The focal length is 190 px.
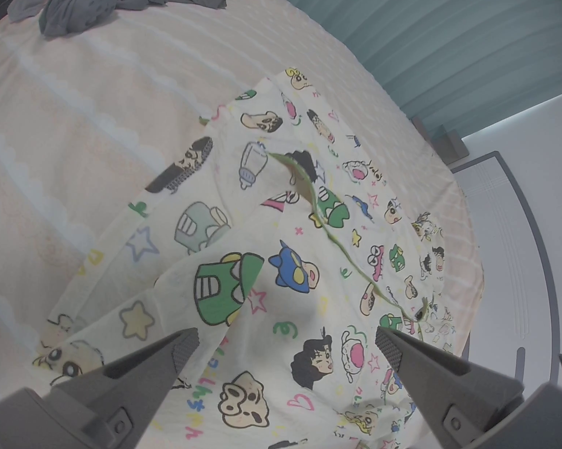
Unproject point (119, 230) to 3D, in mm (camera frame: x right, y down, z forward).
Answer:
(-100, 2, 95)

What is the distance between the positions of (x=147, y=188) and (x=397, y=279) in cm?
33.2

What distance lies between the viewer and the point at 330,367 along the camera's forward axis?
0.482 ft

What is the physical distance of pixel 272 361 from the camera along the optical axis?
0.120 meters

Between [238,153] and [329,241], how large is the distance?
0.411 ft

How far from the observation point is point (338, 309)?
0.174 m

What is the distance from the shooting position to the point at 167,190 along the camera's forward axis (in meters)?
0.121

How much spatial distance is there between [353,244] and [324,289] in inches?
3.05

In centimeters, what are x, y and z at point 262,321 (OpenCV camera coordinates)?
(-1.4, 7.2, 12.9)

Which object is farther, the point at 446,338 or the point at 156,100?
the point at 446,338

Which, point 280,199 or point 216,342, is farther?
point 280,199

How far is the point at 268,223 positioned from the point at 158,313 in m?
0.101

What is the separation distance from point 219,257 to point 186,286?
0.091 ft

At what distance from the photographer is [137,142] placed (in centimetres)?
12.3

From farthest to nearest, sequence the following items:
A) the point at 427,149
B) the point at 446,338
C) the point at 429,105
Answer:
1. the point at 429,105
2. the point at 427,149
3. the point at 446,338

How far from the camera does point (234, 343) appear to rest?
0.112m

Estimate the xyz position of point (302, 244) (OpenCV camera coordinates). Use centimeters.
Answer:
(2.0, 1.8, 17.6)

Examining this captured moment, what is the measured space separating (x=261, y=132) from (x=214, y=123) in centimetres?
4.9

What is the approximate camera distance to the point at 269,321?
13.2 cm

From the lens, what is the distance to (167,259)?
107 millimetres

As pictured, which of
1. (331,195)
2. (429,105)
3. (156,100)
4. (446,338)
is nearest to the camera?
(156,100)

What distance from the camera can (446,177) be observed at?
646mm

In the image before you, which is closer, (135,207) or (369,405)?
(135,207)
